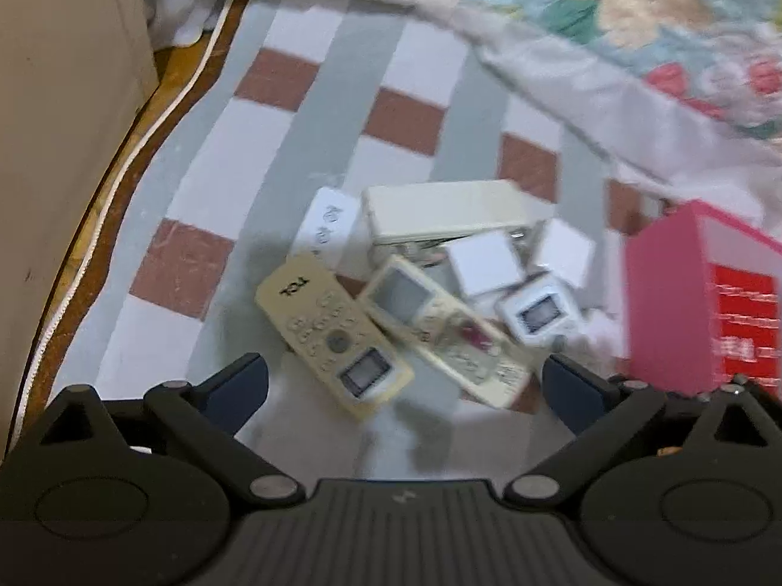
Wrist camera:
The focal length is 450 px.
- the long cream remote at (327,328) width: 5.6 centimetres
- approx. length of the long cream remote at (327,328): 12.3 centimetres
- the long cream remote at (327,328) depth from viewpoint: 30.9 centimetres
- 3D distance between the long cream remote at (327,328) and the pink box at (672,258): 30.3 centimetres
